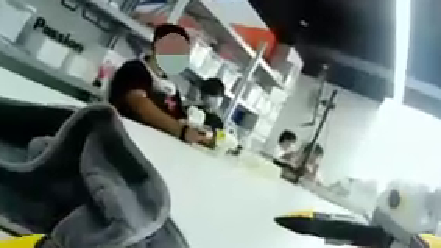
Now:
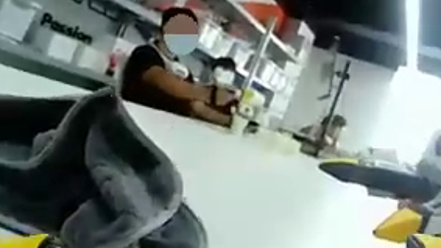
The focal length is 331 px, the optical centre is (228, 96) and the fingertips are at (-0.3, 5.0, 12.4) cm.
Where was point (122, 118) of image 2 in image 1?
[118, 132]
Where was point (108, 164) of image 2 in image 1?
[102, 174]
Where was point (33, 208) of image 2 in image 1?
[26, 209]
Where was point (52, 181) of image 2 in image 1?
[46, 185]
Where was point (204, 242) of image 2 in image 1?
out of view
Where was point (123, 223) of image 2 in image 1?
[115, 230]
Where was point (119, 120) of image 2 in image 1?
[115, 134]
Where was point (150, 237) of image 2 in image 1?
out of view
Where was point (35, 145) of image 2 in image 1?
[30, 149]
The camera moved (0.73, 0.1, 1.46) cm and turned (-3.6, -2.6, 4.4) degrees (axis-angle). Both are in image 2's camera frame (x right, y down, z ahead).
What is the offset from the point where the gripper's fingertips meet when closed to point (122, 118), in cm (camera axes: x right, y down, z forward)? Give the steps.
Match in image 1: (118, 132)
Lens distortion: small
Corrected for the turn = (118, 132) rotated by (3.6, 2.6, -4.4) degrees = (137, 118)
Parallax in x = 137 − 122 = 15 px
Pixels from centre = 137 − 228 = -91 px
Depth = (focal length × move right − pixels from centre × move ahead) ÷ parallax = (331 × 0.73 − (-91) × 1.46) ÷ 15 = (241.63 − (-132.86)) ÷ 15 = 374.49 ÷ 15 = 25.0 cm
Right of the camera ≈ -8.4 cm
Down from the camera ≈ 1.7 cm
From the fingertips = (right, down, depth) − fingertips = (-8.4, 1.7, 25.0) − (-0.3, 5.0, 12.4) = (-8.1, -3.3, 12.6) cm
Between the fingers? no
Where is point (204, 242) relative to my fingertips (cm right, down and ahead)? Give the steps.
Match in image 1: out of view, so can't triangulate
Depth by eye ≈ 26.9 cm
Right of the camera ≈ -2.1 cm
Down from the camera ≈ 12.7 cm
From the fingertips = (right, down, depth) − fingertips = (-2.1, 12.7, 26.9) − (-0.3, 5.0, 12.4) = (-1.8, 7.7, 14.5) cm
Between the fingers? no
